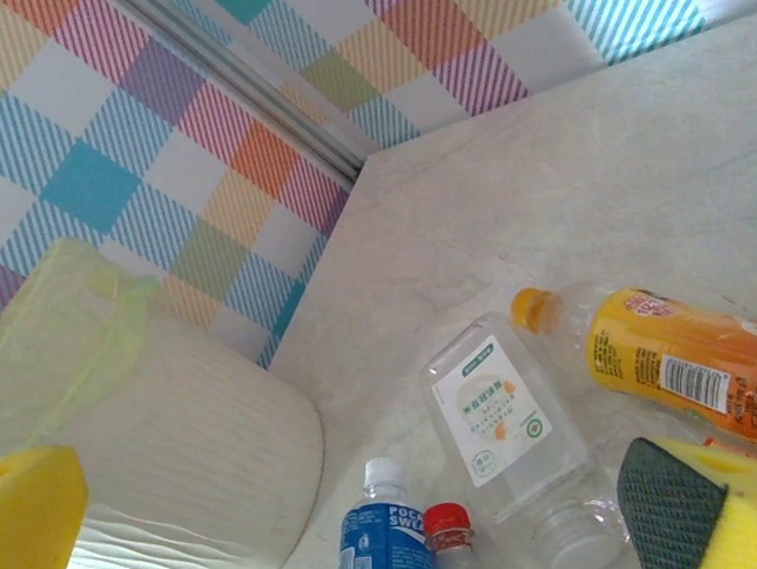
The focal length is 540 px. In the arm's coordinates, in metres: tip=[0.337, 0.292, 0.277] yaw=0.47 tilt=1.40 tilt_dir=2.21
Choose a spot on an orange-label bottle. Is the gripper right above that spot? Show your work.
Orange-label bottle: at (717, 367)
Spot straight below the gripper: below the image
Error right in the image ≈ 0.042 m
Error up in the image ≈ 0.112 m
Image right, in the arm's axes = (cos(yaw), sin(yaw)) = (cos(0.47), sin(0.47)) = (0.892, 0.453)
Image up, in the arm's axes = (-sin(yaw), cos(yaw)) = (-0.453, 0.892)
Move = error right · image right + error up · image up = 0.042 · (0.892, 0.453) + 0.112 · (-0.453, 0.892) = (-0.013, 0.119) m
New position = tip + move = (0.337, 0.292) + (-0.013, 0.119) = (0.324, 0.411) m
Length of the move = √((-0.013)² + 0.119²) = 0.120 m
Lined up (within 0.02 m)? 0.120 ≥ 0.02, so no
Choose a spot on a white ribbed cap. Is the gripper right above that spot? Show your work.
White ribbed cap: at (381, 470)
Spot straight below the gripper: below the image
Error right in the image ≈ -0.186 m
Error up in the image ≈ 0.159 m
Image right, in the arm's axes = (cos(yaw), sin(yaw)) = (cos(0.47), sin(0.47)) = (0.892, 0.453)
Image up, in the arm's axes = (-sin(yaw), cos(yaw)) = (-0.453, 0.892)
Move = error right · image right + error up · image up = -0.186 · (0.892, 0.453) + 0.159 · (-0.453, 0.892) = (-0.238, 0.058) m
New position = tip + move = (0.337, 0.292) + (-0.238, 0.058) = (0.099, 0.350) m
Length of the move = √((-0.238)² + 0.058²) = 0.245 m
Lined up (within 0.02 m)? 0.245 ≥ 0.02, so no
